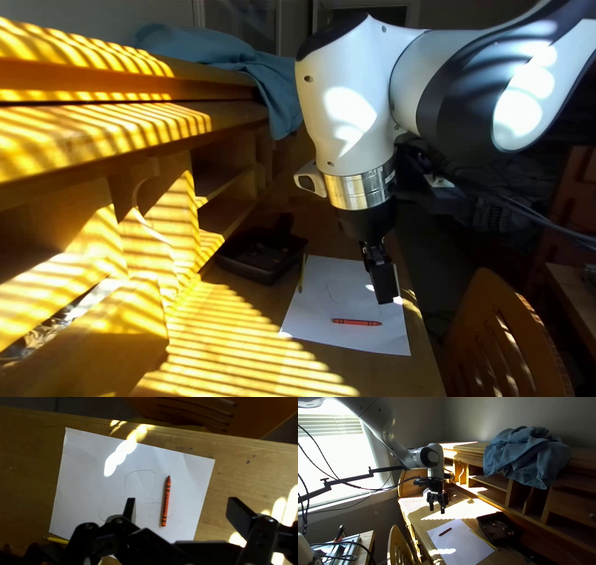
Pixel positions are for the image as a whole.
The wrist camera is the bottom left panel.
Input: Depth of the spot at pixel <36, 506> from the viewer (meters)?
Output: 0.360 meters, roughly.
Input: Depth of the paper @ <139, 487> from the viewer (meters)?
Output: Roughly 0.302 meters.
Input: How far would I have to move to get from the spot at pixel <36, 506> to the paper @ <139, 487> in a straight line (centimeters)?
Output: Looks like 23.3 centimeters.
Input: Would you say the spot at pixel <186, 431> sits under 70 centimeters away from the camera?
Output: Yes
